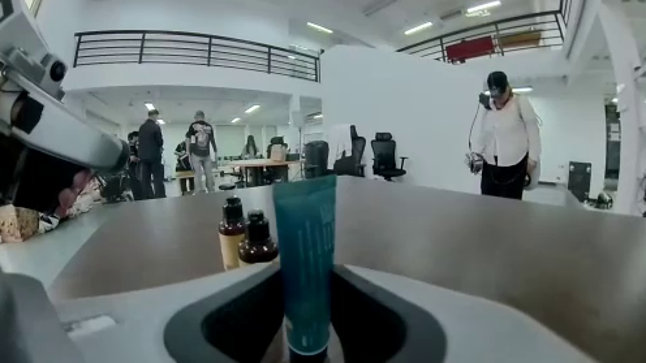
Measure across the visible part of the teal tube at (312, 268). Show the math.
Real size ≈ 2.6 cm
Endpoints: (280, 267), (331, 269)
Size in pixels = √((331 − 280)² + (269 − 267)²) = 51 px
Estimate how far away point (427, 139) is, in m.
3.187
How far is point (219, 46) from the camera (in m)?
3.857
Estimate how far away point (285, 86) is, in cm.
485.2
